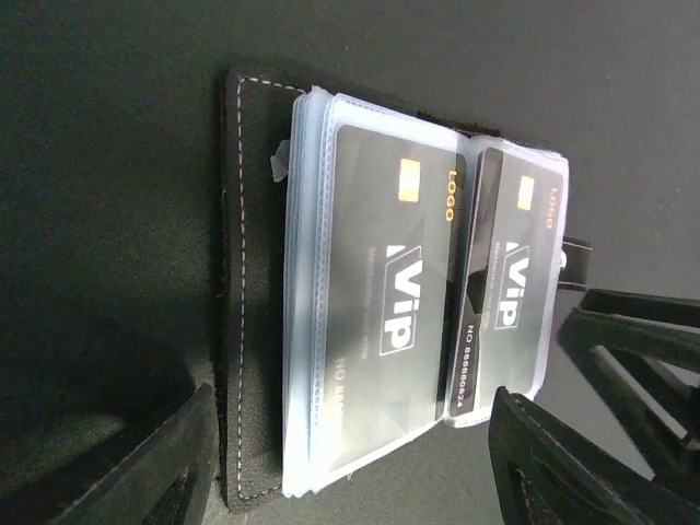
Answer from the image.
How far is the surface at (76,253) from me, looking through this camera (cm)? 7.7 cm
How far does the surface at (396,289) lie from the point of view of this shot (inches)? 4.4 in
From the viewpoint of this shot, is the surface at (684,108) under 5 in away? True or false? false
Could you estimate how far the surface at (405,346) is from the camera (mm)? 118 mm
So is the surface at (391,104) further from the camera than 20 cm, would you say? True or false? false
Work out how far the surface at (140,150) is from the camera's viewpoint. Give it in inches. 3.2 in
